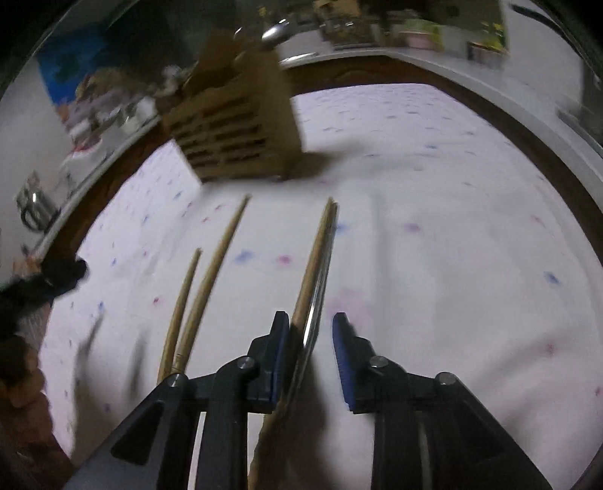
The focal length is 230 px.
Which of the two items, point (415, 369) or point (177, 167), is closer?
point (415, 369)

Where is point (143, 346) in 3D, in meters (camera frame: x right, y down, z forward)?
(-0.138, 0.074, 0.149)

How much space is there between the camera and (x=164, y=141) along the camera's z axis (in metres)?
1.174

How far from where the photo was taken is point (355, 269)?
0.147 m

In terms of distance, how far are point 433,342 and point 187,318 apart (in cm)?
16.7

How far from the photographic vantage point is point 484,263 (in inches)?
4.77

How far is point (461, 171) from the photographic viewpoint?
0.176 meters

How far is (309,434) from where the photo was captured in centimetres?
9.4

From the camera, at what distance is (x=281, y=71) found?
0.597 ft

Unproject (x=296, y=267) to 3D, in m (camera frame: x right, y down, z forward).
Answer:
(-0.007, 0.006, 0.160)

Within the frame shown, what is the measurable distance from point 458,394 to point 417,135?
27.2 cm

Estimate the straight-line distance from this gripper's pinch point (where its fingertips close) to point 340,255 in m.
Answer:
0.052

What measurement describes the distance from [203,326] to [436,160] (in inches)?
10.07

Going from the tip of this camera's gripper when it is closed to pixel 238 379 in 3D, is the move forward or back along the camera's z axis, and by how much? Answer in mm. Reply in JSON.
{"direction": "back", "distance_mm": 60}

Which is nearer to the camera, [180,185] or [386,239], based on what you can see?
[386,239]

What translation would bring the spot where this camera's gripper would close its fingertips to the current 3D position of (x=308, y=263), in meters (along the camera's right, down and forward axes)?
(0.000, -0.034, 0.026)

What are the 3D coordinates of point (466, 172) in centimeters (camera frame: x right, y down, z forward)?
(15.2, -8.3, 17.3)

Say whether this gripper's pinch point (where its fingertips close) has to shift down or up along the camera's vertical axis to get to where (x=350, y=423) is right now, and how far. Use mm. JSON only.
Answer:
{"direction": "down", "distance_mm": 45}

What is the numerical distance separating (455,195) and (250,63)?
0.687 ft

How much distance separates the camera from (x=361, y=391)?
6.7 centimetres

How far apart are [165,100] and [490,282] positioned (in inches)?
13.87

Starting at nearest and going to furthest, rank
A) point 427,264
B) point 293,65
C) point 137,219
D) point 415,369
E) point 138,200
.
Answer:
point 415,369 < point 427,264 < point 137,219 < point 138,200 < point 293,65

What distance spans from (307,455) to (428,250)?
143 millimetres

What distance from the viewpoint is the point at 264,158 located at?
223 millimetres

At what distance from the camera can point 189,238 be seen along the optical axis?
0.214 m

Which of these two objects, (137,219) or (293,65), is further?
(293,65)

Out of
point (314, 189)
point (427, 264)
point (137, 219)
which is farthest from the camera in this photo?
point (137, 219)
